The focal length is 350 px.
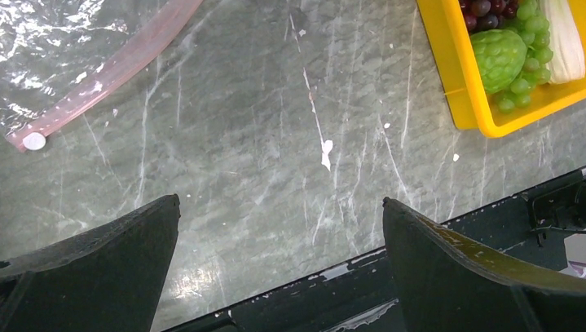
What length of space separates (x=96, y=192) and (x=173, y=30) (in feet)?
0.55

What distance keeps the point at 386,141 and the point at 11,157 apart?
1.210ft

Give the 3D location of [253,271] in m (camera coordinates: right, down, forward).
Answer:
(-0.041, 0.108, 0.362)

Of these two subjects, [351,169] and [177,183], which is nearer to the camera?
[177,183]

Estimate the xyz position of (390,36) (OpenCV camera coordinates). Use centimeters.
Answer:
(11.6, -15.3, 41.3)

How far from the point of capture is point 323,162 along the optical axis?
15.20 inches

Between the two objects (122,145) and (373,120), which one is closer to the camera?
(122,145)

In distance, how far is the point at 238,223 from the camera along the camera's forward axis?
14.07 inches

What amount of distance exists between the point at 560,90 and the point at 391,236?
1.495ft

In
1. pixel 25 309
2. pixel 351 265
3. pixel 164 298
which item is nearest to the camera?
pixel 25 309

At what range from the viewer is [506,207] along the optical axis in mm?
466

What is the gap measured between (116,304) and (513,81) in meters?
0.45

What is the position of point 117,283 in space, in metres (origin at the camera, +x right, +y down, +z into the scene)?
(-0.049, 0.033, 0.099)

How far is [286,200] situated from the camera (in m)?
0.37

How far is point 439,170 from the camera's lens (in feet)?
1.42

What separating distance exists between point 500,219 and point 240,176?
13.73 inches

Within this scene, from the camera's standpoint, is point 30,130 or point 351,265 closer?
point 30,130

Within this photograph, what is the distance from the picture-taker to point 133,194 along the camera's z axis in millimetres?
327

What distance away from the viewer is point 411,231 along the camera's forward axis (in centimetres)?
11.3

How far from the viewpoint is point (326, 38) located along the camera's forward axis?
0.39 metres

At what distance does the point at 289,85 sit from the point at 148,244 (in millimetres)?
282

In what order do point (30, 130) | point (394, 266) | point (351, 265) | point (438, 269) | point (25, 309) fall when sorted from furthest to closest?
1. point (351, 265)
2. point (30, 130)
3. point (394, 266)
4. point (438, 269)
5. point (25, 309)

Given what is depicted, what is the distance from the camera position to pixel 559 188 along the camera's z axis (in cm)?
48.7
